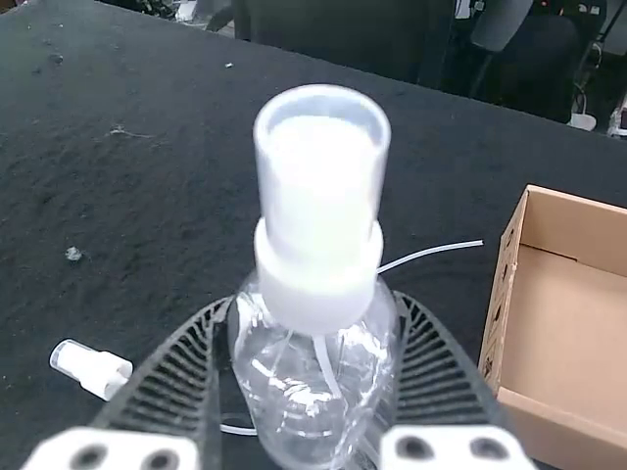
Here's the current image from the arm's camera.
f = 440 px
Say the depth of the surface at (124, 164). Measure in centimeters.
about 38.6 cm

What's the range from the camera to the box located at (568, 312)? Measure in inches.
about 11.7 in

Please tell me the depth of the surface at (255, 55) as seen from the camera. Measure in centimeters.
about 48.3 cm

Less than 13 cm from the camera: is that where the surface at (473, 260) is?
no

